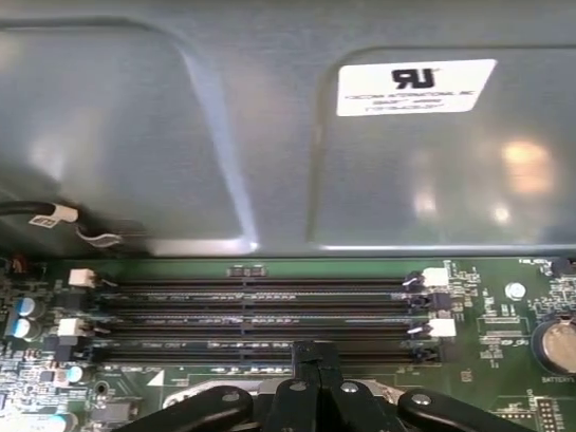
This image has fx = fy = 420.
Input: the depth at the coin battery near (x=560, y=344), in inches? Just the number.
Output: 6.6
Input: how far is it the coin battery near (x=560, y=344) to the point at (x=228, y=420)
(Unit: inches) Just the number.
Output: 5.6
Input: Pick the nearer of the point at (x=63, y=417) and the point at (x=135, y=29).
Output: point at (x=135, y=29)
